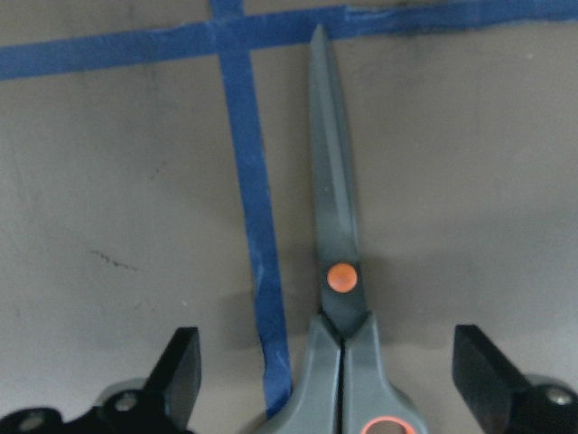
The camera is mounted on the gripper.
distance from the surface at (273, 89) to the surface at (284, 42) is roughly 1.5 cm
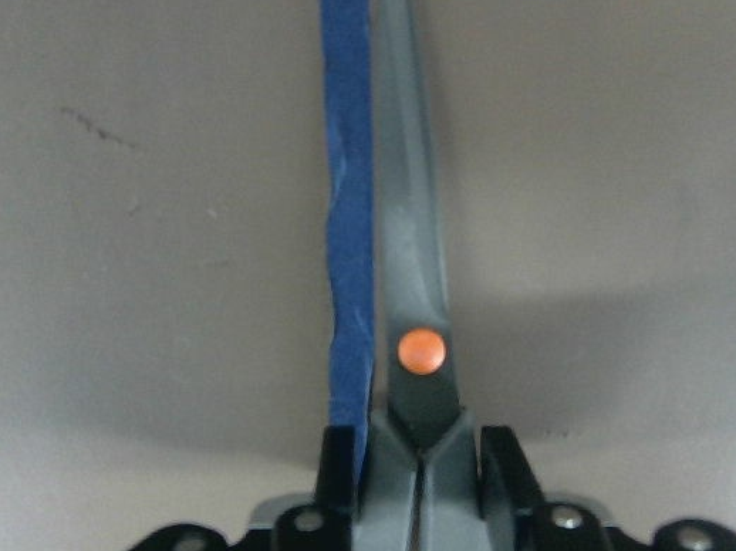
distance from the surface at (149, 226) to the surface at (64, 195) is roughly 1.9 cm
